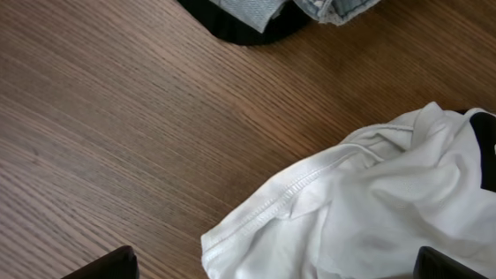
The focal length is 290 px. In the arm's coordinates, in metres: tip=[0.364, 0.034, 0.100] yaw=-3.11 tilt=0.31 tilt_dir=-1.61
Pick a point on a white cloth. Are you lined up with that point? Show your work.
White cloth: pixel (310, 251)
Spot straight below the gripper: (273, 191)
Offset right in the picture ≈ 0.025 m
Offset up in the picture ≈ -0.040 m
Picture right, in the arm's axes = (cos(yaw), sin(yaw)) = (cos(-3.11), sin(-3.11)) = (-1.000, -0.032)
Picture up, in the arm's axes = (-sin(yaw), cos(yaw)) = (0.032, -1.000)
Move = offset right × picture right + offset up × picture up = 0.025 × (-1.000, -0.032) + (-0.040) × (0.032, -1.000) = (-0.026, 0.039) m
Goal = tip + move = (0.364, 0.034) + (-0.026, 0.039) = (0.338, 0.073) m
Distance to move = √((-0.026)² + 0.039²) = 0.047 m
Lined up (within 0.02 m)? 0.047 ≥ 0.02, so no
